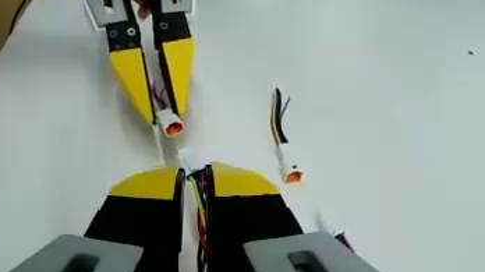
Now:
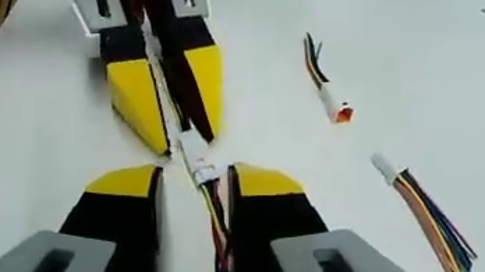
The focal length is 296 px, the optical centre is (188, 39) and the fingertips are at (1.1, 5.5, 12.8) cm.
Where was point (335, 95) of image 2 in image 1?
[288, 158]
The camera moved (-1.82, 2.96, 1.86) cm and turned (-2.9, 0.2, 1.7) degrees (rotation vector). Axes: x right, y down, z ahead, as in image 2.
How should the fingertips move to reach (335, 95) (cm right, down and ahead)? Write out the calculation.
Same point in image 1: (288, 158)
Lens distortion: too large to triangulate
Estimated depth ≈ 15.3 cm
Right of the camera ≈ 8.4 cm
Down from the camera ≈ 3.2 cm
Offset = (right, down, depth) - fingertips = (8.4, 3.2, 15.3) - (1.1, 5.5, 12.8) = (7.3, -2.3, 2.5) cm
Between the fingers? no
